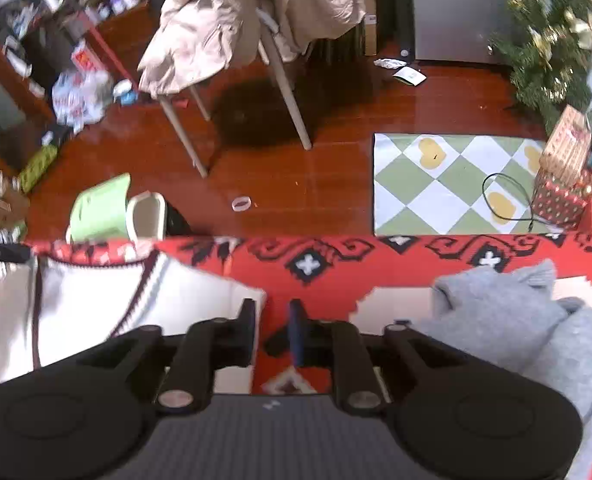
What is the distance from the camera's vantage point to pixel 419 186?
801mm

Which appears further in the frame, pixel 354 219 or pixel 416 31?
pixel 416 31

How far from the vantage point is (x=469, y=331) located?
128 millimetres

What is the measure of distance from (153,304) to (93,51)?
5.996 feet

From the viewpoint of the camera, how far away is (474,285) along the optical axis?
15.4 cm

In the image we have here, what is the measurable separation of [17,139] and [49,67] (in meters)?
0.802

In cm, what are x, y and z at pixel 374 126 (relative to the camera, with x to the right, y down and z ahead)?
(25.3, -35.9, 95.5)

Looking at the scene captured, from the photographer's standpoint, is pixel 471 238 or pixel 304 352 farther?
pixel 471 238

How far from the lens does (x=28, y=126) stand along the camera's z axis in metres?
1.887

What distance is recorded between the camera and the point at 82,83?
140.3 cm

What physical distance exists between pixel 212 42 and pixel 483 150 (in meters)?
0.784

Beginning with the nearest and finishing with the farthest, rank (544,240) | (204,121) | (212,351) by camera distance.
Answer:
1. (212,351)
2. (544,240)
3. (204,121)

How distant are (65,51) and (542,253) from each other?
265.3cm

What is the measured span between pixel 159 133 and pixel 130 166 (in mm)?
191

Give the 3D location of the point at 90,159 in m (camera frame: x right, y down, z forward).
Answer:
(-0.999, -0.393, 1.305)

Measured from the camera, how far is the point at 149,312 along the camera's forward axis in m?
0.220

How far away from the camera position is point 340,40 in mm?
1120

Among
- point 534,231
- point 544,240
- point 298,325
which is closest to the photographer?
point 298,325

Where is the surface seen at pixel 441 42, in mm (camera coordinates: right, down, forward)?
(576, -746, 965)

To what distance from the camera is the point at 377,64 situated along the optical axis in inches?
44.10

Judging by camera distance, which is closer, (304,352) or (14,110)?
(304,352)

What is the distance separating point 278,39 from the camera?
0.705 m

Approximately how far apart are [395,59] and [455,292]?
1.263 metres
